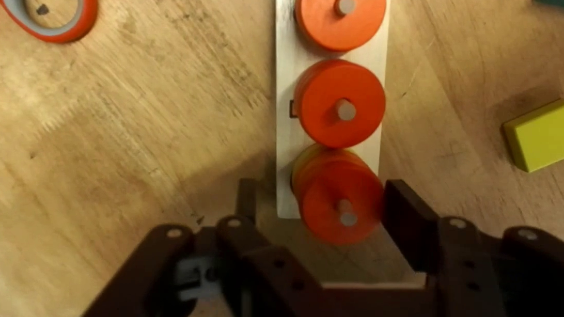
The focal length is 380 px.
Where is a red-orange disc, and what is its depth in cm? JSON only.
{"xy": [334, 177], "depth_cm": 15.6}
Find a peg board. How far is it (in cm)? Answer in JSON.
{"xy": [295, 57], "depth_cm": 18.0}
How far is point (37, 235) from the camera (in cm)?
22.3
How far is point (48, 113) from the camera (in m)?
0.203
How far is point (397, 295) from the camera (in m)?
0.093
